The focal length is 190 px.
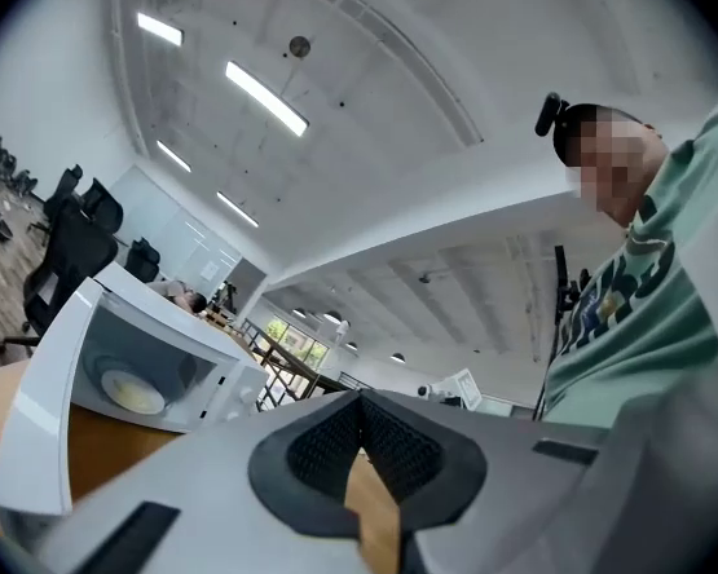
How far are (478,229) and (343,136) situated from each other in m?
2.43

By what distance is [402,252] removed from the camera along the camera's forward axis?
1614 mm

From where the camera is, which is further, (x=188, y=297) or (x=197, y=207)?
(x=197, y=207)

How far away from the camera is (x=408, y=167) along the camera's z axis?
240.2 cm

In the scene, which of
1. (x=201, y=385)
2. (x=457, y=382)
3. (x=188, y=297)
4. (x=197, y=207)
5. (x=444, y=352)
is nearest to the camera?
(x=457, y=382)

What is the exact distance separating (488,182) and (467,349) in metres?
6.12

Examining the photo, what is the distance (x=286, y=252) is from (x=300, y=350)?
148.74 inches

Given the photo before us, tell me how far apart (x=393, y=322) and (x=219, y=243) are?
6067 millimetres

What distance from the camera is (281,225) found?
17.253 ft

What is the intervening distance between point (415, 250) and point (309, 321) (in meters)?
6.53

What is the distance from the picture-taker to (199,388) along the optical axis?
0.35m

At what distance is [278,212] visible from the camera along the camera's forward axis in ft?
15.89

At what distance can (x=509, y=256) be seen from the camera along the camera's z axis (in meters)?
2.43

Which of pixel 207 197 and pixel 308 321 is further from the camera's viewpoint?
pixel 308 321

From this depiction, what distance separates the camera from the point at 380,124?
6.766 feet

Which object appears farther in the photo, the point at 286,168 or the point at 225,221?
the point at 225,221

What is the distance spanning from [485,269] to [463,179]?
2.27 meters

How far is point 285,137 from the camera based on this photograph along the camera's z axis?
2.79 meters

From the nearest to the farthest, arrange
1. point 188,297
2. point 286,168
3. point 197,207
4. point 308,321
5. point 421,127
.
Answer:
point 188,297, point 421,127, point 286,168, point 197,207, point 308,321

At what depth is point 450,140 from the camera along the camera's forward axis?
6.044ft

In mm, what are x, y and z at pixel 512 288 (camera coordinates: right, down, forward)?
(2850, 13, 3099)

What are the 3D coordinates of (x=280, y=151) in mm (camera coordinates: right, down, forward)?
(-1454, -2534, 3111)

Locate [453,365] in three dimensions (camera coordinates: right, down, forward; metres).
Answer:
(3.136, 2.576, 5.853)
